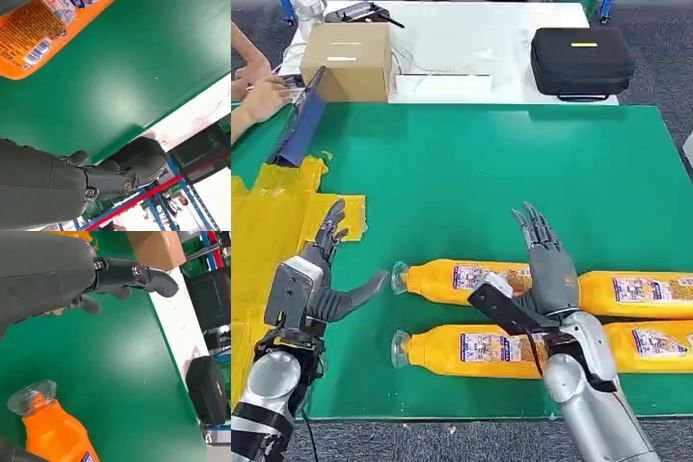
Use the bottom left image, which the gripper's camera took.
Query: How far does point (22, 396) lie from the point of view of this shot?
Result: 10.4 inches
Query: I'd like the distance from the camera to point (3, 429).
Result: 10.0 inches
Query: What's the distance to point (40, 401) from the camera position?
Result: 10.5 inches
